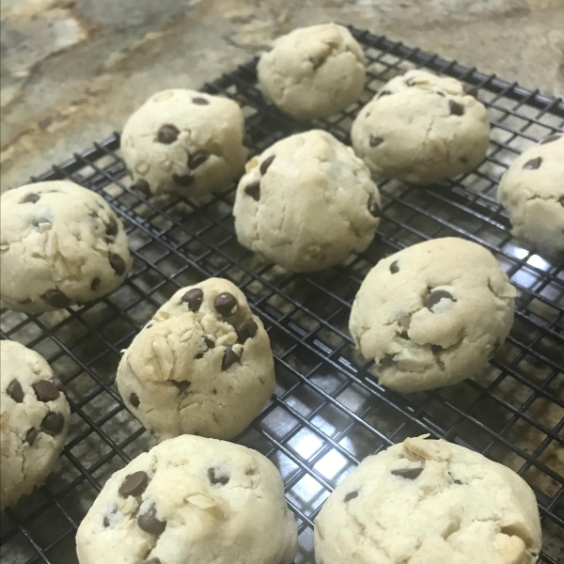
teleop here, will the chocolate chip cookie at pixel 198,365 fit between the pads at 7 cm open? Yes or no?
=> yes
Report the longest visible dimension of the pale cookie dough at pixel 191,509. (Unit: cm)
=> It measures roughly 5.7 cm.
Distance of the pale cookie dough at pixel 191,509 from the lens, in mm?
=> Looks like 244 mm.
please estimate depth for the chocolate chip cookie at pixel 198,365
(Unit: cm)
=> Around 28.4 cm.
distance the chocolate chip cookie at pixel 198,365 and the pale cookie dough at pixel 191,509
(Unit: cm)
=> 5.4 cm
